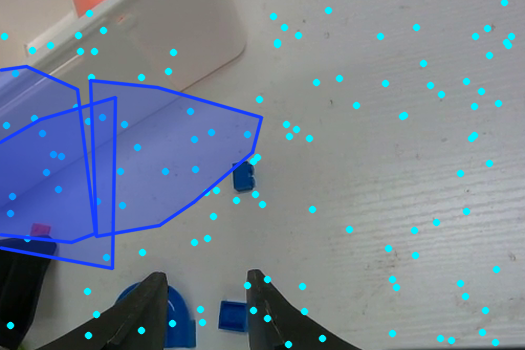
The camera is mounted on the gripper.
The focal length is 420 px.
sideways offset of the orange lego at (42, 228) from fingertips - left by 0.125 metres
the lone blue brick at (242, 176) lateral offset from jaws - right by 0.018 metres
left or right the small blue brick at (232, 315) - right
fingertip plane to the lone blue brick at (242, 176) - 0.098 metres
